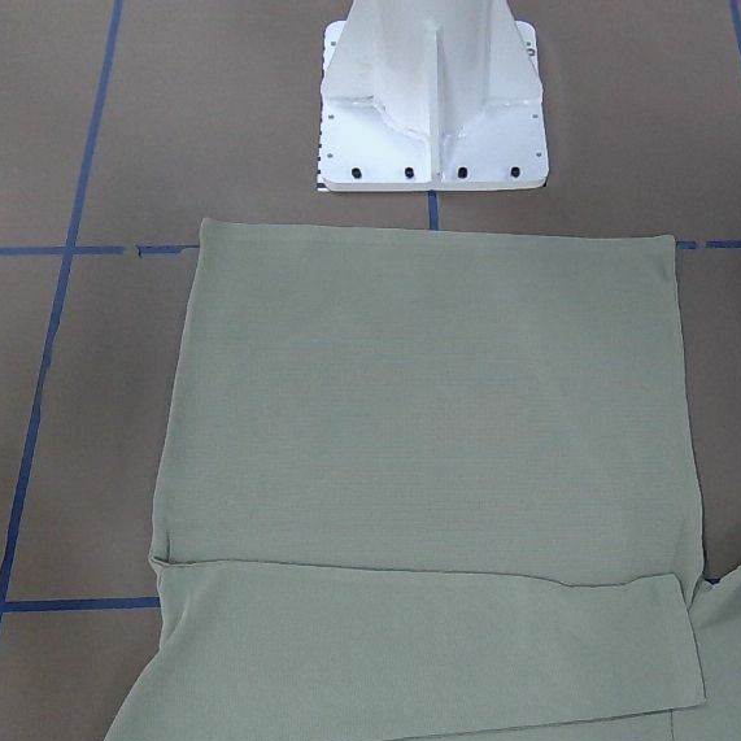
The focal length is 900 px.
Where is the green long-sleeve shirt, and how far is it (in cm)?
(445, 644), 80.8 cm
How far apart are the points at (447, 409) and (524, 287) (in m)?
0.174
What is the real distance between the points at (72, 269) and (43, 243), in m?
0.048
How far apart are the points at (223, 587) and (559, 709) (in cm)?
32.3
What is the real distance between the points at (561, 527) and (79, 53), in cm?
83.5
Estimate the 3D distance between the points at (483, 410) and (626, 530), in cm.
18.9
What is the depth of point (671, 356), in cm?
94.7
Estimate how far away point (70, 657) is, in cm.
79.0
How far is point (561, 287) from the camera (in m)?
0.979
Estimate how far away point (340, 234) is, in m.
0.996
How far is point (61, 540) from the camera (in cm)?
84.1
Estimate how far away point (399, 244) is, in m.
0.992
